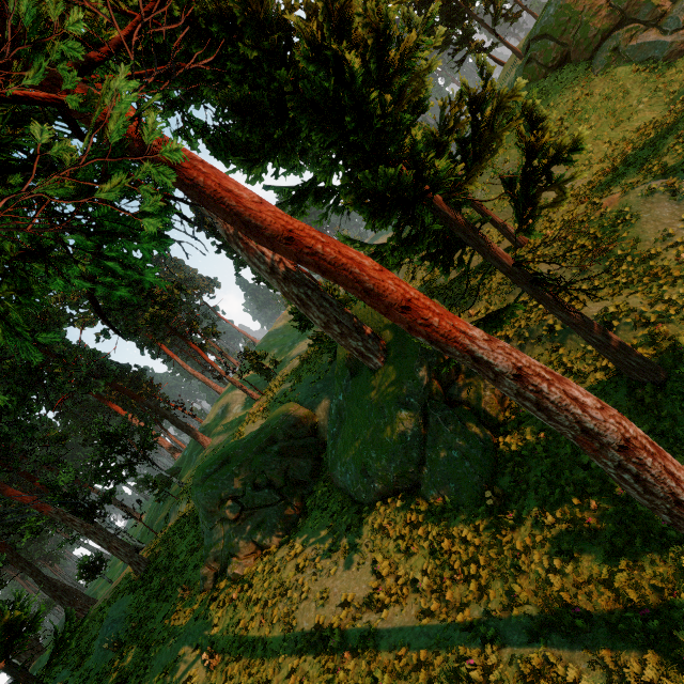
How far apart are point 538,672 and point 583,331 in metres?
8.32

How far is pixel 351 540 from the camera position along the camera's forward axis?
546 inches

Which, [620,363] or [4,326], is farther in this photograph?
[620,363]

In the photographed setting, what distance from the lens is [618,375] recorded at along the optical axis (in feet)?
36.8

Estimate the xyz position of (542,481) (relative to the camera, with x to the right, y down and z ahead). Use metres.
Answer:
(6.12, 4.26, 10.44)

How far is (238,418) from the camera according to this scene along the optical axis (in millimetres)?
40438

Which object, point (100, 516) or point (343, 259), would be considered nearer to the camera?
point (343, 259)

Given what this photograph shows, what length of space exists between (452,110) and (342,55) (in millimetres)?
15783

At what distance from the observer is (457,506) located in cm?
1188

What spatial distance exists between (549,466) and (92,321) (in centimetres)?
6416

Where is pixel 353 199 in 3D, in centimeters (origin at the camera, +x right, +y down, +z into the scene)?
(23, -290, 694)

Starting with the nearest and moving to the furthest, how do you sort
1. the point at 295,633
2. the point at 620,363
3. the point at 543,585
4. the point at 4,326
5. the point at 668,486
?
1. the point at 4,326
2. the point at 668,486
3. the point at 543,585
4. the point at 620,363
5. the point at 295,633

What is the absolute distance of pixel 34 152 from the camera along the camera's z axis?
284 inches

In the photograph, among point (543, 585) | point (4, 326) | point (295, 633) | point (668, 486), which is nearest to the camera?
point (4, 326)

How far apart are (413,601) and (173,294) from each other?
3183 cm

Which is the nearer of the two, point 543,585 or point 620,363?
point 543,585

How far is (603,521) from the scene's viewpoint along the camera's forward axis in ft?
28.0

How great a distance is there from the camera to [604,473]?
8.96 meters

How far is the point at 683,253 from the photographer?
40.5 ft

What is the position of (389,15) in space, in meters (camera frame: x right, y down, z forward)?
(0.93, -6.35, 6.65)

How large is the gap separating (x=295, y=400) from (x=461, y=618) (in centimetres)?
1714

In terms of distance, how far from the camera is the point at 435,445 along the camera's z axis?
42.6ft

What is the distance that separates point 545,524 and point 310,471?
11.8 metres
